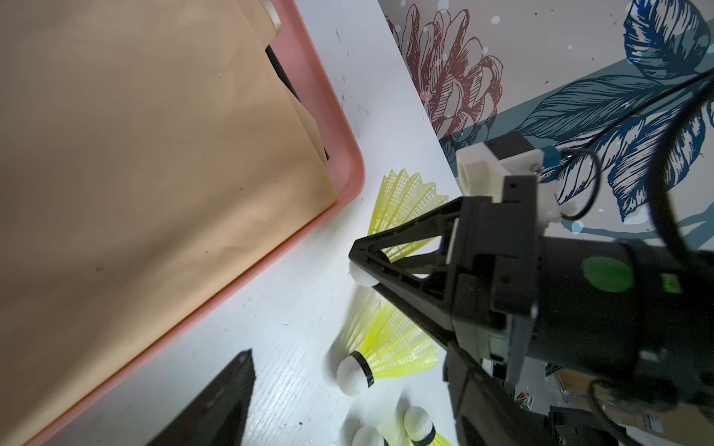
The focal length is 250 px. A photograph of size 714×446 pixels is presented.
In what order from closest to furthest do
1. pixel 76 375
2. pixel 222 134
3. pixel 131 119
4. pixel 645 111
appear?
pixel 76 375
pixel 131 119
pixel 222 134
pixel 645 111

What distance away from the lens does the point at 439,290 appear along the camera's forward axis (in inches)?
5.14

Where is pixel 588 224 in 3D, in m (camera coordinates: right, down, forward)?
(0.441, 0.011, 0.467)

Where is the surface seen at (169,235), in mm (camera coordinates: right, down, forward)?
(-99, 9, 134)

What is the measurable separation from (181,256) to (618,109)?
0.558 metres

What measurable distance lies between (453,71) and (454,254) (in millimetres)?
431

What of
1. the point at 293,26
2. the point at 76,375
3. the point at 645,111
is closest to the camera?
the point at 76,375

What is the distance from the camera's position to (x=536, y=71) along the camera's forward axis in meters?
0.386

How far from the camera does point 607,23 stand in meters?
0.324

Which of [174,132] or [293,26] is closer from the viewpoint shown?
[174,132]

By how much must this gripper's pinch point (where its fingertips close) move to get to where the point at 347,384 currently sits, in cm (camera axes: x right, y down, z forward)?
(-0.4, 6.9, 9.6)

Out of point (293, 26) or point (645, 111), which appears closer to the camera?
point (293, 26)

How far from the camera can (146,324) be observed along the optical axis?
0.399ft

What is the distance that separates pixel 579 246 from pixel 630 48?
1.306 ft

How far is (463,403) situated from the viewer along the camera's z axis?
8.5cm

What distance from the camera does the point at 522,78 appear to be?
399mm

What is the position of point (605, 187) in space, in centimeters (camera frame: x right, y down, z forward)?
(42.9, -4.9, 42.3)

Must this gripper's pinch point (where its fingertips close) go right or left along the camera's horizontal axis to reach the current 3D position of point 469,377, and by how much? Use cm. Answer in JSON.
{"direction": "right", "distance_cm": 3.8}

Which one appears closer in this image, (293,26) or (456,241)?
(456,241)

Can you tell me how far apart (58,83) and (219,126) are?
6.7 centimetres

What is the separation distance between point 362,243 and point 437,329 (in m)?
0.066

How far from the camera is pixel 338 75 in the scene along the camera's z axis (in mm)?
273

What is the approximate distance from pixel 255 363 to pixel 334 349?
0.220ft

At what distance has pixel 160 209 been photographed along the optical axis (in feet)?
0.438

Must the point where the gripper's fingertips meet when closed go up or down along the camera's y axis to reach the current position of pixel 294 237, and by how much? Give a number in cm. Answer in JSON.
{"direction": "up", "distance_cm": 3.7}

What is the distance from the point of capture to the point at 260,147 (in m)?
0.176

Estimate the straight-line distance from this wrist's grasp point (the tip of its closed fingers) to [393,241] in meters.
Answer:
0.084
